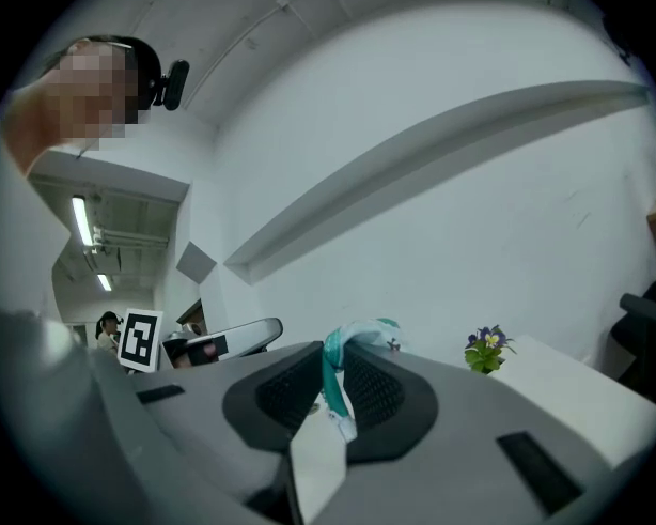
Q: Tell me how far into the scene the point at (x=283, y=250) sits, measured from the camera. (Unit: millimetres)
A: approximately 826 millimetres
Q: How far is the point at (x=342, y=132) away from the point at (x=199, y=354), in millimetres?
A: approximately 713 millimetres
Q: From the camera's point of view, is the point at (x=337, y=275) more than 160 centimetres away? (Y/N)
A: N
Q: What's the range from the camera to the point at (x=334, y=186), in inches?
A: approximately 23.1 inches
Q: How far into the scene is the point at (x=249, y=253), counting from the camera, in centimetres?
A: approximately 88.3 centimetres
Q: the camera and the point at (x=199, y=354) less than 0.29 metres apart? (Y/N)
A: Y
